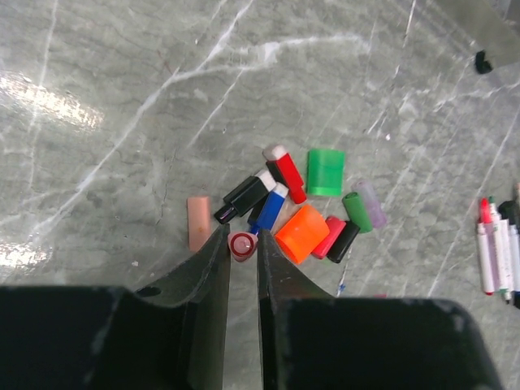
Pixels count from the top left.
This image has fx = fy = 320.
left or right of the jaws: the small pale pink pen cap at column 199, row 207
left

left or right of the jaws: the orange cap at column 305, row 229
right

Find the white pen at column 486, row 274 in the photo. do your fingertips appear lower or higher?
higher

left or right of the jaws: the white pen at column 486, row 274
right

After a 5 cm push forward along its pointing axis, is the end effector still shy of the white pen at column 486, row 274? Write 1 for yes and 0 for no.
1

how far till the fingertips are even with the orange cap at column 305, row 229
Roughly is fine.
3 cm

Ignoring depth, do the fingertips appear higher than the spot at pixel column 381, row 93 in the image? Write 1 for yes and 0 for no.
0

